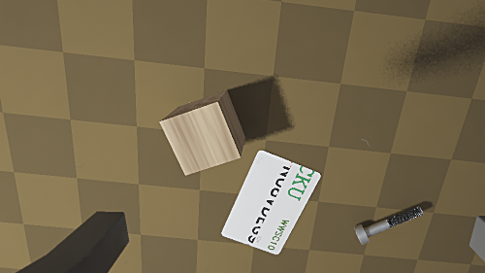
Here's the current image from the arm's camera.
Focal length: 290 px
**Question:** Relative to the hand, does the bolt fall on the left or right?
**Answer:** right

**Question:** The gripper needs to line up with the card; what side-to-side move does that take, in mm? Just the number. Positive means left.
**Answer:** +10

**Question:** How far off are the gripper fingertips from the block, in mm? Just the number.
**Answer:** 107

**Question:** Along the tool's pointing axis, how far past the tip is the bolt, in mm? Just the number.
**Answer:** 123

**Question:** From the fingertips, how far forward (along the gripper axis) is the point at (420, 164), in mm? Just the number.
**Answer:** 134

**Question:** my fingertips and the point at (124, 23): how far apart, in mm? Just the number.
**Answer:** 183

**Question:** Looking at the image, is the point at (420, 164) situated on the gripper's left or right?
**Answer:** right

